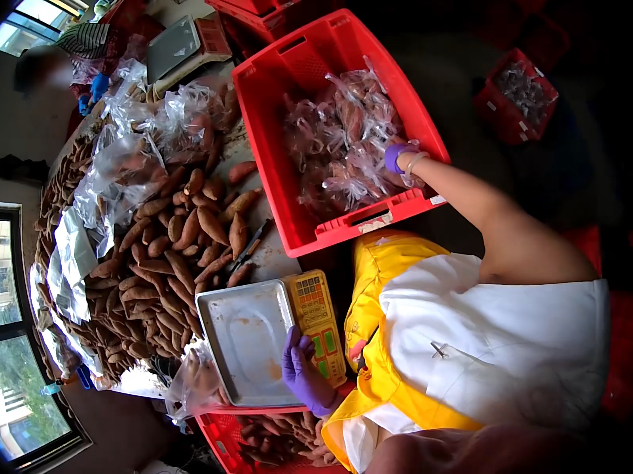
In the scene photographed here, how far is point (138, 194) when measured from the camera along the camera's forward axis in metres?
0.530

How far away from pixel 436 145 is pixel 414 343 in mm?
428

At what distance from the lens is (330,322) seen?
1.920ft

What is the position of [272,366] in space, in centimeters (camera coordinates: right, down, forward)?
(-10.9, 32.8, 54.5)

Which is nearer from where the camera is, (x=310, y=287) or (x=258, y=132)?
(x=310, y=287)

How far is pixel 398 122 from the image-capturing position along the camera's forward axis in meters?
0.710

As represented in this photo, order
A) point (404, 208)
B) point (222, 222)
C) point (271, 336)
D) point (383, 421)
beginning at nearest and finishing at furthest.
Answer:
1. point (383, 421)
2. point (404, 208)
3. point (271, 336)
4. point (222, 222)

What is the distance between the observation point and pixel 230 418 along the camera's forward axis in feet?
2.345

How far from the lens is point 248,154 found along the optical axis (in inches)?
25.71

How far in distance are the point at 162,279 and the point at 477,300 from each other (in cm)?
74.1

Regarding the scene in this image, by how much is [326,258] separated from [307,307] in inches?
23.00

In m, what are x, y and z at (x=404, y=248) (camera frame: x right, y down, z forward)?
(0.172, 0.021, 0.453)

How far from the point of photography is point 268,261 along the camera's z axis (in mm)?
641

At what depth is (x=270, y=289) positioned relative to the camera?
1.764 ft

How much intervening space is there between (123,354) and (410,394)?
1.146m

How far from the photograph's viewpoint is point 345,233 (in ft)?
1.712

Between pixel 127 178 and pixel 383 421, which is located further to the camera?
pixel 127 178

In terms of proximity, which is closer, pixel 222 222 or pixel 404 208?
pixel 404 208

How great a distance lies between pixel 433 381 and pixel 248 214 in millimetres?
590

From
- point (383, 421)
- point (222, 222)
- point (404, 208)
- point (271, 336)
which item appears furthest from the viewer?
point (222, 222)

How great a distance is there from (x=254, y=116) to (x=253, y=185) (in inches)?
8.77

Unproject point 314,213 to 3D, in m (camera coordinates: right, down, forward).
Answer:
(-0.005, -0.072, 0.733)

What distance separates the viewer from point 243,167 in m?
0.614
